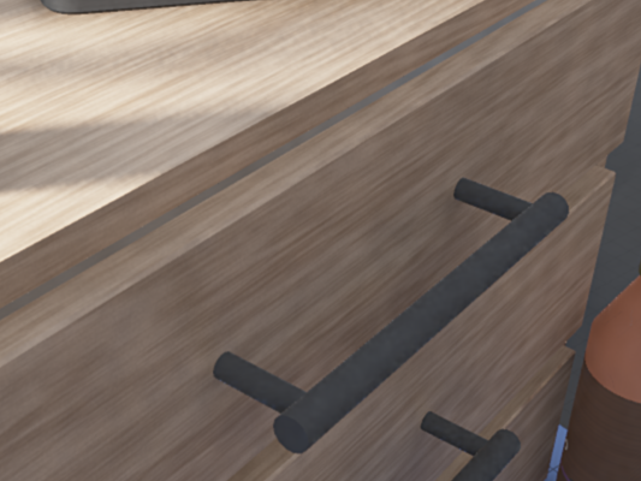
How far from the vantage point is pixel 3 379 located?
23.5 centimetres

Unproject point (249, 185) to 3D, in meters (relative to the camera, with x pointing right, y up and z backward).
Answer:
(-0.018, 0.014, -0.298)

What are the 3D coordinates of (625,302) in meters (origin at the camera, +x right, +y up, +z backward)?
(0.145, -0.029, -0.559)

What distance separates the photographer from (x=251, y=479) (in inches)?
13.93

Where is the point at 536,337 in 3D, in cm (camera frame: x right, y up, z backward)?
(9.8, -4.4, -52.8)

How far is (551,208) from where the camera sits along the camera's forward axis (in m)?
0.376

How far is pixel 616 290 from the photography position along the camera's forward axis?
6.248 feet

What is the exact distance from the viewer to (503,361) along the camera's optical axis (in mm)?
501

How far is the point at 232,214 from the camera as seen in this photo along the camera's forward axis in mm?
286

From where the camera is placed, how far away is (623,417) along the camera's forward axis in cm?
56.7

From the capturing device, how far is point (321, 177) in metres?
0.313

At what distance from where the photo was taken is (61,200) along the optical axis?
26.1 cm
